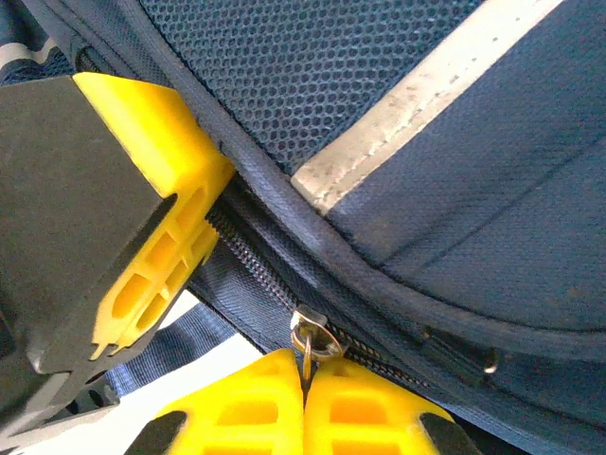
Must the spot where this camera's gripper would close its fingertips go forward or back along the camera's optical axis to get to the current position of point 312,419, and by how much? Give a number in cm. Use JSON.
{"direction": "back", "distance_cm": 3.1}

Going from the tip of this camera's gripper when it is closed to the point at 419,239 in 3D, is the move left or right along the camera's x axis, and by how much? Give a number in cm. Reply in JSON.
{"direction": "right", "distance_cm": 2.2}

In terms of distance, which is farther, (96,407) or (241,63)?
(96,407)

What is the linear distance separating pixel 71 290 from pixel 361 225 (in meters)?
0.053

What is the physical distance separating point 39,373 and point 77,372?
0.035ft

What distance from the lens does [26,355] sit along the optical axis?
0.062 m

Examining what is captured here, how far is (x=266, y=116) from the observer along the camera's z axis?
73 millimetres

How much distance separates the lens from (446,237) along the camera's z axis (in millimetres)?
70

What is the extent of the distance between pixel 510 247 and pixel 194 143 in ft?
0.216

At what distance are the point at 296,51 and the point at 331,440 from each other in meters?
0.068

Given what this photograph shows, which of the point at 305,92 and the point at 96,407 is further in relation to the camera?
the point at 96,407

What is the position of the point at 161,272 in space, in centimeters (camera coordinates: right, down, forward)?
(-3.2, 0.9, 8.3)

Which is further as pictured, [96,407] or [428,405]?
[96,407]

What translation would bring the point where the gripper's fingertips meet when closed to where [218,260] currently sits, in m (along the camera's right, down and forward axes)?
(-0.026, -0.027, 0.021)

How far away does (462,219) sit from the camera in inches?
2.71

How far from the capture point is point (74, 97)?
7.4 centimetres

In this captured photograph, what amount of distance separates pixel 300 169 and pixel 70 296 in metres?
0.046

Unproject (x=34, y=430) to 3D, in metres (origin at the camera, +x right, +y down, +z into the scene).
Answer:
(-0.054, 0.040, 0.075)

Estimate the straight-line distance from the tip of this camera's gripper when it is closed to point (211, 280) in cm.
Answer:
4.4

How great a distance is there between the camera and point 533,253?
0.067m

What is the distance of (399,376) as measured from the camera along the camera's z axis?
8.6cm

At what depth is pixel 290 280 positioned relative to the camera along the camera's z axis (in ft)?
0.293

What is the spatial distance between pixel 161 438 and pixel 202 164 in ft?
0.164

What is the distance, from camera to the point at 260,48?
0.072 meters

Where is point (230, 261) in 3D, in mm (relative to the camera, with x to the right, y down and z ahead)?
(-22, 9, 112)
